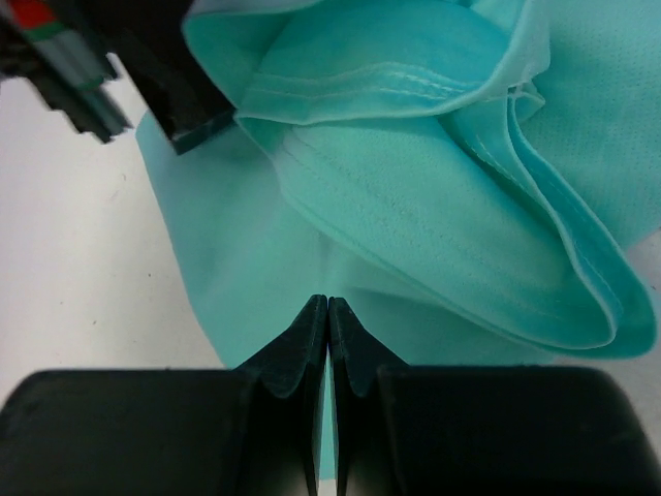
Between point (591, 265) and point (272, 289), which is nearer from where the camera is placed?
point (591, 265)

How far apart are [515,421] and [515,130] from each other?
119 millimetres

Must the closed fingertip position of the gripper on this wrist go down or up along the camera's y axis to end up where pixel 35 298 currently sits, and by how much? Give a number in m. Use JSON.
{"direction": "down", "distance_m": 0.025}

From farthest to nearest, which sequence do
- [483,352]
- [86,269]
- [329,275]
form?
[86,269] → [329,275] → [483,352]

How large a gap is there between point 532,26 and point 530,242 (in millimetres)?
65

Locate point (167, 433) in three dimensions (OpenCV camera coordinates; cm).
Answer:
(-1.2, 1.4, 3.0)

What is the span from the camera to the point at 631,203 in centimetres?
13.0

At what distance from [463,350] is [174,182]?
182 millimetres

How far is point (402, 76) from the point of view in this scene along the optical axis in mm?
128

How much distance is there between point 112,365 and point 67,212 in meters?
0.123

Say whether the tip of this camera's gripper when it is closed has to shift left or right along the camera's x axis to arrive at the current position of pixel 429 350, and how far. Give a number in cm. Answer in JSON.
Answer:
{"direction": "right", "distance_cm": 4.4}

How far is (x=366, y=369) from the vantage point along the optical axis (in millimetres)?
79

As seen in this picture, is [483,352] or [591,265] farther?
[483,352]

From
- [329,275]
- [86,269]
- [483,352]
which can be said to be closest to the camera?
[483,352]

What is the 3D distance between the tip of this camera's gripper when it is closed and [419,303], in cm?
4.4

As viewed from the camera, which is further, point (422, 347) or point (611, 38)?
point (422, 347)

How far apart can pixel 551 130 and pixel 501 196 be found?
0.107 feet

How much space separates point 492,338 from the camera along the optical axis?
15.4 cm

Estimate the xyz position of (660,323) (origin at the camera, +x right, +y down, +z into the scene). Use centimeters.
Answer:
(10.4, 2.4, 12.5)

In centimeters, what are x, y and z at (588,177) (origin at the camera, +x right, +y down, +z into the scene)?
(8.6, -2.3, 13.4)

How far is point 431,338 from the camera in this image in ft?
0.543

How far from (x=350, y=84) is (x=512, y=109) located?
0.052m

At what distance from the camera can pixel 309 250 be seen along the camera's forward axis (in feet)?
0.629

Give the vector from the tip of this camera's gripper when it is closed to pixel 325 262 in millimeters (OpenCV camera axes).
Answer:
(2, -11, 38)

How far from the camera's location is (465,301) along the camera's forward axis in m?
0.138

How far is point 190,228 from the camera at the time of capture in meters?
0.232

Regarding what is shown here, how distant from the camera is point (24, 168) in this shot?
1.126 ft
